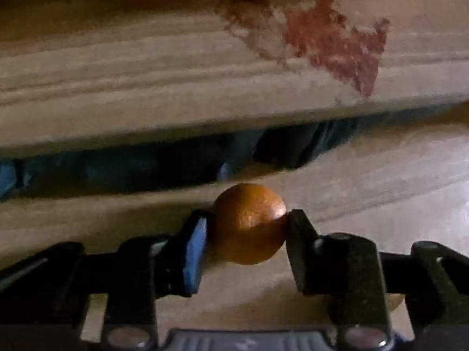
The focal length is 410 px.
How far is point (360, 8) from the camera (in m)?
0.149
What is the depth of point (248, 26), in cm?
13.2
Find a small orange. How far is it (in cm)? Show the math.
Position in the image: (248, 227)
Endpoints: (238, 263), (258, 184)
Size in the image = √((258 − 238)² + (263 − 184)²) = 81 px
True size ≈ 3.0 cm
Distance from the camera = focal length × true size ÷ size in the image = 410 × 3.0 ÷ 81 = 15.2 cm
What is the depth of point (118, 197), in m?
0.162
